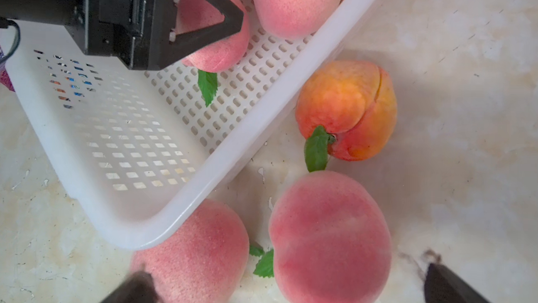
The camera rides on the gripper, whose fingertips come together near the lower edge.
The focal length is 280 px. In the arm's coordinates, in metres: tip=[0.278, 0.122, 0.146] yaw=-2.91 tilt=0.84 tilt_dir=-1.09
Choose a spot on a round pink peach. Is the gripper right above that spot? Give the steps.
Round pink peach: at (331, 247)
Spot straight below the gripper: (323, 266)
Offset right in the image ≈ 0.005 m
Offset up in the image ≈ 0.009 m
Image right, in the arm's axes = (cos(yaw), sin(yaw)) = (cos(-2.91), sin(-2.91)) = (-0.973, -0.230)
Image up, in the arm's axes = (-sin(yaw), cos(yaw)) = (0.230, -0.973)
Move = offset right × image right + offset up × image up = 0.005 × (-0.973, -0.230) + 0.009 × (0.230, -0.973) = (-0.003, -0.010) m
Target = tip + move = (0.278, 0.122) + (-0.003, -0.010) = (0.275, 0.112) m
Distance to move = √((-0.003)² + (-0.010)²) = 0.010 m
Lined up (within 0.02 m)? 0.010 < 0.02, so yes
